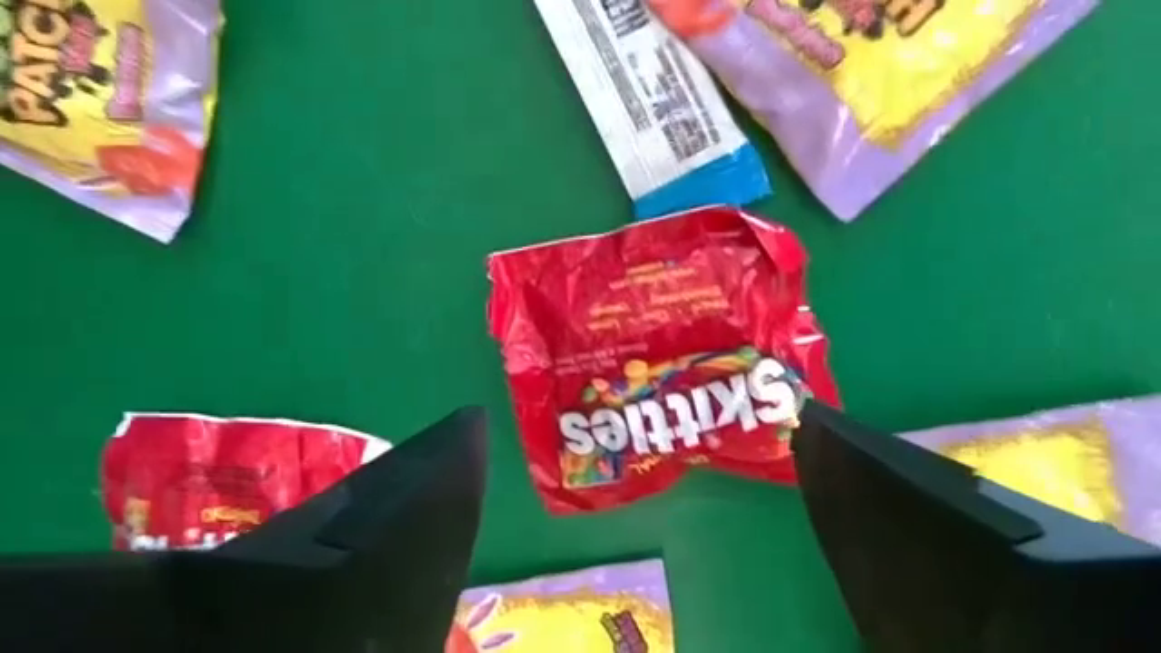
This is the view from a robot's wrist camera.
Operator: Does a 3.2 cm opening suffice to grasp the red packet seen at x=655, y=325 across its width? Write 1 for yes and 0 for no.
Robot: 0
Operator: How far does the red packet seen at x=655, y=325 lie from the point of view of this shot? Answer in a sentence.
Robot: From the lens, the red packet seen at x=655, y=325 is about 14.0 cm away.
